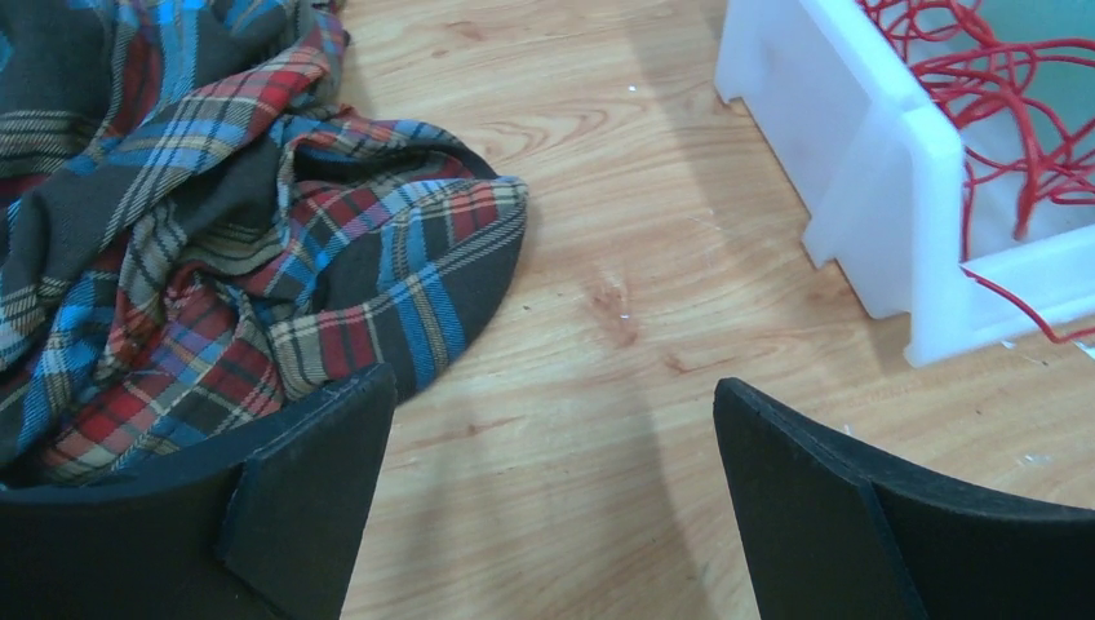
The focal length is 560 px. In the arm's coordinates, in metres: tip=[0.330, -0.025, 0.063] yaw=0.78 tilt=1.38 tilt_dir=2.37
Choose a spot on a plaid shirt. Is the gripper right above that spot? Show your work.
Plaid shirt: pixel (260, 242)
Where the gripper would land: (573, 440)
Error right in the picture ≈ -0.111 m
Error up in the picture ≈ 0.063 m
Picture right, in the arm's axes = (cos(yaw), sin(yaw)) = (cos(0.78), sin(0.78)) = (0.711, 0.703)
Picture up, in the arm's axes = (-sin(yaw), cos(yaw)) = (-0.703, 0.711)
Move = error right × picture right + error up × picture up = -0.111 × (0.711, 0.703) + 0.063 × (-0.703, 0.711) = (-0.123, -0.033) m
New position = tip + move = (0.330, -0.025) + (-0.123, -0.033) = (0.207, -0.058) m
Length of the move = √((-0.123)² + (-0.033)²) = 0.127 m
Lined up (within 0.02 m)? 0.127 ≥ 0.02, so no
